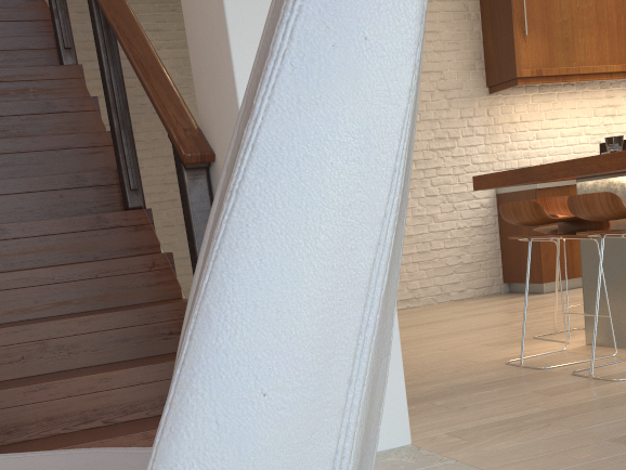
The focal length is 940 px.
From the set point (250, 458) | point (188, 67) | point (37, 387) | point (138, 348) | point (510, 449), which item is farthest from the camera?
point (188, 67)

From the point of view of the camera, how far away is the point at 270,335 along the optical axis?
66cm

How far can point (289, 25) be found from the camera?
2.35 feet

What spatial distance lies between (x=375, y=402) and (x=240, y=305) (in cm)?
15

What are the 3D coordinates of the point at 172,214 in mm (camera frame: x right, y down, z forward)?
(-526, -64, 3738)

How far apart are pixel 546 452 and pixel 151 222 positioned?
2000mm

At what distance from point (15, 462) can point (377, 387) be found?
0.75m

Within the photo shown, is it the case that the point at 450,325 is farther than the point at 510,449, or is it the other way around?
the point at 450,325

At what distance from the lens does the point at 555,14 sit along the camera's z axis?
8.07m

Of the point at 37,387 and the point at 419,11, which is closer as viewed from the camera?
the point at 419,11

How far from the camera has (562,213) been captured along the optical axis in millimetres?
5394

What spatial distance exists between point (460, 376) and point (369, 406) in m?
3.79

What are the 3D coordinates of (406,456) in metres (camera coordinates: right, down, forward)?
(0.30, 0.71, 3.03)

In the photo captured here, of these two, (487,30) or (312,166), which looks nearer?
(312,166)

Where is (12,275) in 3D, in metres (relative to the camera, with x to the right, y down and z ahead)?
(-1.16, 0.17, 3.81)

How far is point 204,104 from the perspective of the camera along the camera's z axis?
3347mm

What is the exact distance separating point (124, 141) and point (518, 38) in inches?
177

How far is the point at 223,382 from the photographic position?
0.65 metres

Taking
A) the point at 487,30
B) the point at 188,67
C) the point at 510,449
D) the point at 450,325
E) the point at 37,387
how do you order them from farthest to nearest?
the point at 188,67 → the point at 487,30 → the point at 450,325 → the point at 37,387 → the point at 510,449

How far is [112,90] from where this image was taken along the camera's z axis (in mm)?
4304

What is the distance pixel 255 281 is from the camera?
2.20 ft

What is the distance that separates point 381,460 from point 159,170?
58.4 inches

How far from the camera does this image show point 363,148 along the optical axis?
71 centimetres
